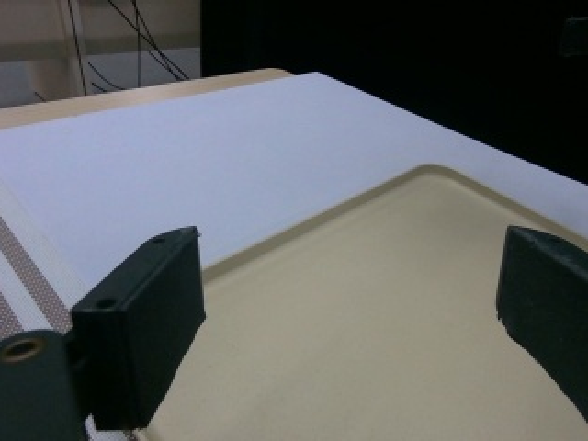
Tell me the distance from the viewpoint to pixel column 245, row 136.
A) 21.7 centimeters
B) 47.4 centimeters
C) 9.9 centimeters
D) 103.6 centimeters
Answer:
B) 47.4 centimeters
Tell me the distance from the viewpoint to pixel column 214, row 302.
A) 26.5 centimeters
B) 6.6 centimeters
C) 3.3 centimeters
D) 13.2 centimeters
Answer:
A) 26.5 centimeters
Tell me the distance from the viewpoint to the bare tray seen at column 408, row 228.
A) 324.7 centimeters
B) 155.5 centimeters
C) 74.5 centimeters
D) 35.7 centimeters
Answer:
D) 35.7 centimeters
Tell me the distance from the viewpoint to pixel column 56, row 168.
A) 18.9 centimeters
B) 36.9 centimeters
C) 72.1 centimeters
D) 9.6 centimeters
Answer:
B) 36.9 centimeters
